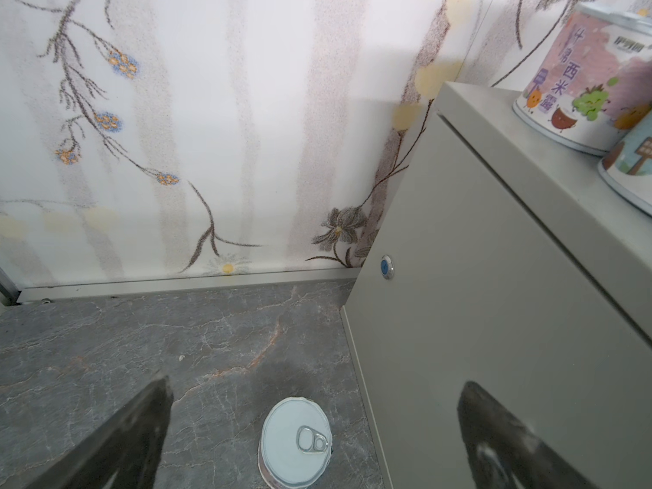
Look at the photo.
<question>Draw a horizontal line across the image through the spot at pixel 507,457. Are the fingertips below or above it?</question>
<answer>above</answer>
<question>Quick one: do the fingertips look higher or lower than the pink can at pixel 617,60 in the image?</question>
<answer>lower</answer>
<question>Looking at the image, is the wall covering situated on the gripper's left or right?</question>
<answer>left</answer>
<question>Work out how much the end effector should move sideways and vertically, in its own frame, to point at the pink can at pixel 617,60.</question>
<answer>right: 16.7 cm, up: 9.3 cm</answer>
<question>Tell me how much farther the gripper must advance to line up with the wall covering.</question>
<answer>27.1 cm</answer>
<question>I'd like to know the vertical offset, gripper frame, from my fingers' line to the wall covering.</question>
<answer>up: 3.9 cm</answer>
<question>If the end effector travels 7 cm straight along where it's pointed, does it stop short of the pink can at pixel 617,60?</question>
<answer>yes</answer>
